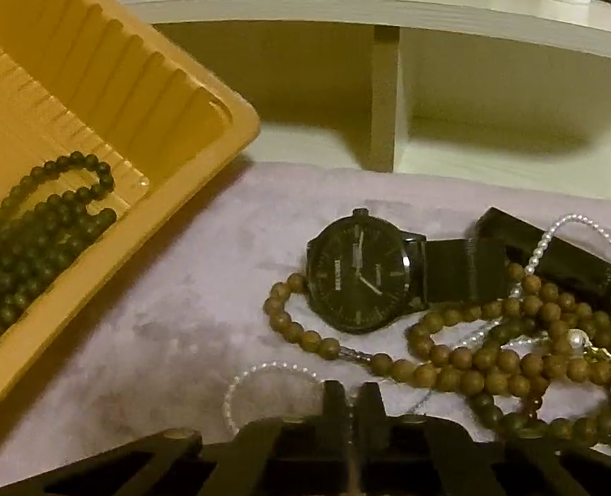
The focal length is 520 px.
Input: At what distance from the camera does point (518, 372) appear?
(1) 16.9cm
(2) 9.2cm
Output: (1) 16.9cm
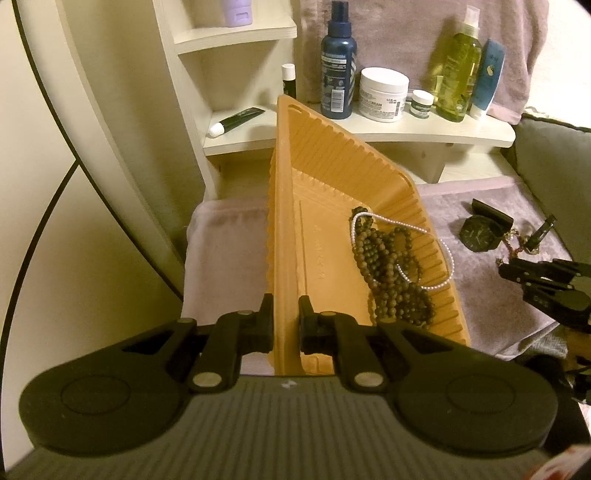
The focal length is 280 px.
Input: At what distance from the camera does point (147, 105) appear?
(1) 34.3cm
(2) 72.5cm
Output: (1) 34.3cm
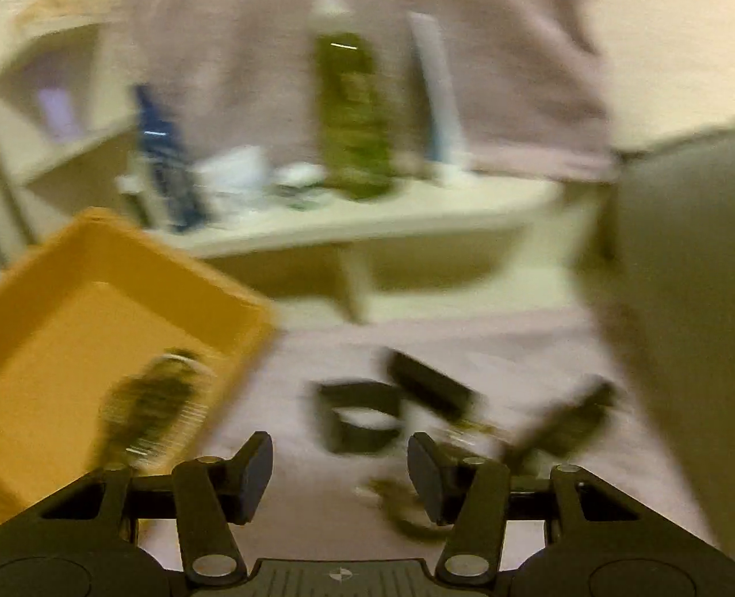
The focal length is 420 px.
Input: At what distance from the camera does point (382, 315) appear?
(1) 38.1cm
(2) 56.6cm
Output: (1) 38.1cm
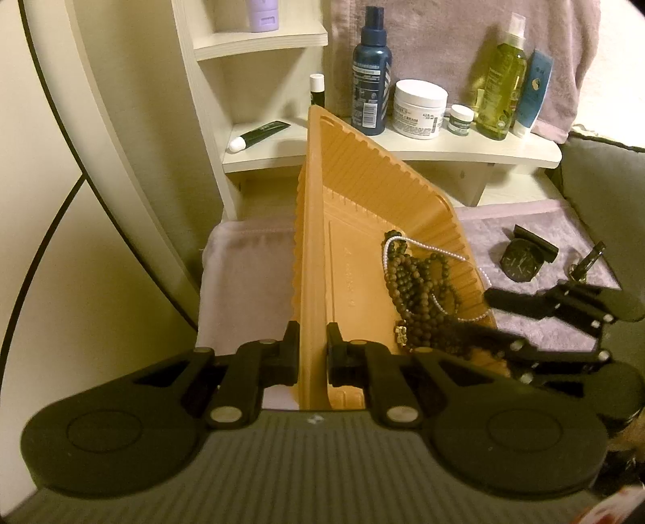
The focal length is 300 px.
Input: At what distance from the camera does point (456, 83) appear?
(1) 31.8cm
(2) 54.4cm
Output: (1) 31.8cm
